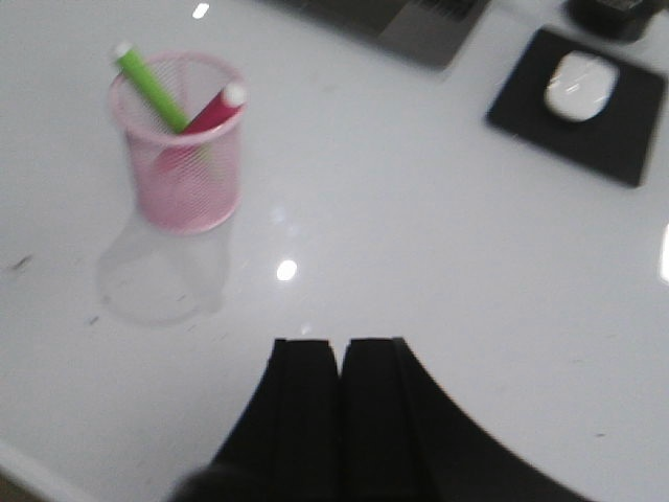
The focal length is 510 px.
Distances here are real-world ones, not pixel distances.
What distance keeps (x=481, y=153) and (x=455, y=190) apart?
0.062m

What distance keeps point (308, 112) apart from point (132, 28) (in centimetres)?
21.9

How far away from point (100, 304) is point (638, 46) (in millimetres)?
686

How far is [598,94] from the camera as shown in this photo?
540 millimetres

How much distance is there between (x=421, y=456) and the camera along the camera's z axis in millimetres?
78

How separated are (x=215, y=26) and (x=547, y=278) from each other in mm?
432

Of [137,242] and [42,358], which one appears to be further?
[137,242]

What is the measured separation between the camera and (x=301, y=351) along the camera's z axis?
0.357 feet

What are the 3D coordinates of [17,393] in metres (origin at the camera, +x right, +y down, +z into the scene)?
(-0.193, 0.095, 0.320)

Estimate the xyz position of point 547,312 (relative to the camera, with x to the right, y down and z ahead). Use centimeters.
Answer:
(16.8, 5.7, 40.2)

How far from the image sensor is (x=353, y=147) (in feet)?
1.599

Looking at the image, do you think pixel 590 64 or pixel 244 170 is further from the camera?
pixel 590 64

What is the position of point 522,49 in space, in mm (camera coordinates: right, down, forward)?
(229, -227, 622)

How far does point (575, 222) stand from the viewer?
1.521 ft

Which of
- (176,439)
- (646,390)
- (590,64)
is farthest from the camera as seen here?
(590,64)

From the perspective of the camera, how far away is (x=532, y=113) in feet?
1.793

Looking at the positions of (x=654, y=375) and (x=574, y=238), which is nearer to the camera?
(x=654, y=375)

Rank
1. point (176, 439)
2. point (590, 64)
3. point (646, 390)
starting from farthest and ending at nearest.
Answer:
point (590, 64) > point (646, 390) > point (176, 439)

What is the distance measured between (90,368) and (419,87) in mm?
414

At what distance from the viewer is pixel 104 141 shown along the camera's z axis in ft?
1.485

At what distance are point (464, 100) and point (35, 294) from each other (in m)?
0.437

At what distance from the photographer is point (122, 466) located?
0.302 meters

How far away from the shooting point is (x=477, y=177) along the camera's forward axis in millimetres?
484
